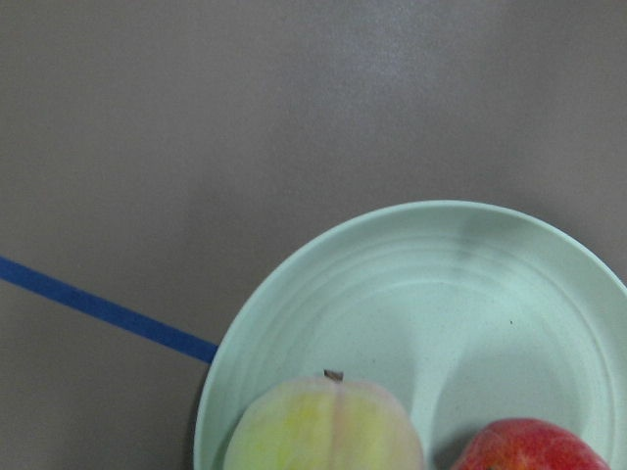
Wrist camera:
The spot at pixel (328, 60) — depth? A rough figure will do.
Roughly 9 in

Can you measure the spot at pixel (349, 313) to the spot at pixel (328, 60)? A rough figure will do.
Roughly 5 in

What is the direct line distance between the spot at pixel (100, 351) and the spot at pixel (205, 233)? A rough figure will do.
Roughly 3 in

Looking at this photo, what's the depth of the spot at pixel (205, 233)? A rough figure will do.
Roughly 9 in

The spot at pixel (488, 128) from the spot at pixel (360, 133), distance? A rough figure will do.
Roughly 3 in

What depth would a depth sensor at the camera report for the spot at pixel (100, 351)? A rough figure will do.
Roughly 9 in

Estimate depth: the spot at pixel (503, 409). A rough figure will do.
Roughly 9 in

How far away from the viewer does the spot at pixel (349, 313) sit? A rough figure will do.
Roughly 9 in

